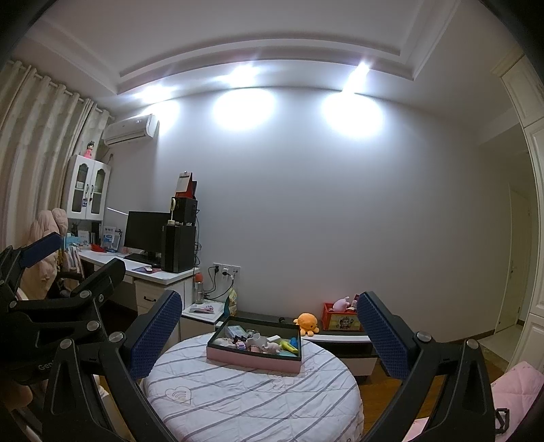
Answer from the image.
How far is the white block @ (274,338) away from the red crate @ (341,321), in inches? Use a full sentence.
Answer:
The segment joining the white block @ (274,338) and the red crate @ (341,321) has a length of 39.5 in.
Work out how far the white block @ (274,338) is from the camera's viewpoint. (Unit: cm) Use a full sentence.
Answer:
The distance between the lens and the white block @ (274,338) is 64.9 cm.
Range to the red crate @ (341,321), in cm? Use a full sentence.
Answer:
The distance from the camera to the red crate @ (341,321) is 143.0 cm.
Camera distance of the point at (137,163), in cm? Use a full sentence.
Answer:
Relative to the camera, the point at (137,163) sits at a depth of 195.5 cm.
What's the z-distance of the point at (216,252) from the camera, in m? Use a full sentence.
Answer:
The distance between the lens and the point at (216,252) is 1.785 m.
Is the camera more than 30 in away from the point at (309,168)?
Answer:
Yes.
